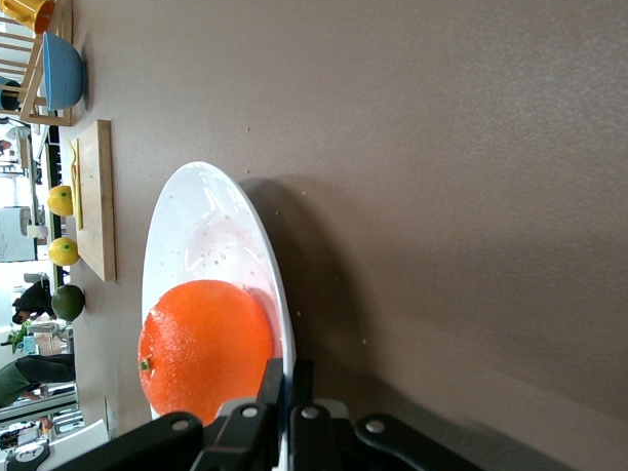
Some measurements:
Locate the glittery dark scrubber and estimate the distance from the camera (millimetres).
glittery dark scrubber not found
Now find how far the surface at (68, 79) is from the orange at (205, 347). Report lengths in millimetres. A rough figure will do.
740 millimeters
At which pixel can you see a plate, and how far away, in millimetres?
(208, 229), 244 millimeters
